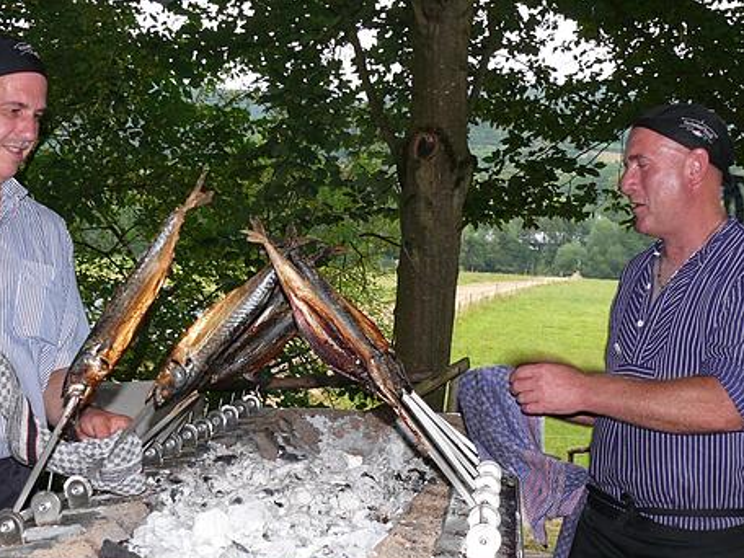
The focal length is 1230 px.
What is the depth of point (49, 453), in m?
2.508
